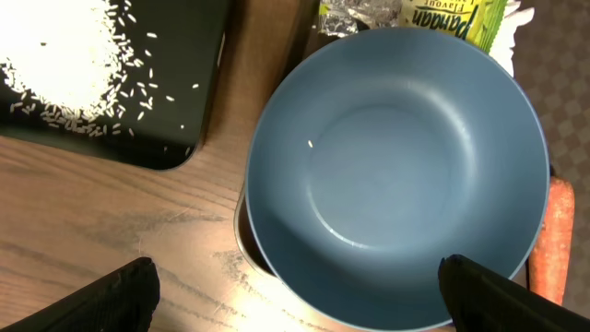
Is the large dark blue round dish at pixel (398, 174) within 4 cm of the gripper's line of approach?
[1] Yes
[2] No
[2]
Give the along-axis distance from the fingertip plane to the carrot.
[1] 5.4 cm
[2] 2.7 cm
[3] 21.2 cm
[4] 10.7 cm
[4]
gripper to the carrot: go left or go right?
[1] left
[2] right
[2]
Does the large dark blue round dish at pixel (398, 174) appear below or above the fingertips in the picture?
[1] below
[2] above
[2]
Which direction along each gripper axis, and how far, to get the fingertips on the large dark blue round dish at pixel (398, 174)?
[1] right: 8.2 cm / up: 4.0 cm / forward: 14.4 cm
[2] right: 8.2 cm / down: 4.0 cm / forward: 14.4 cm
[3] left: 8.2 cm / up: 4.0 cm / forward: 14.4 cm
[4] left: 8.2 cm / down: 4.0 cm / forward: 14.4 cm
[2]
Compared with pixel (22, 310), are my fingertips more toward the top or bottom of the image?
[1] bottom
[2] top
[2]
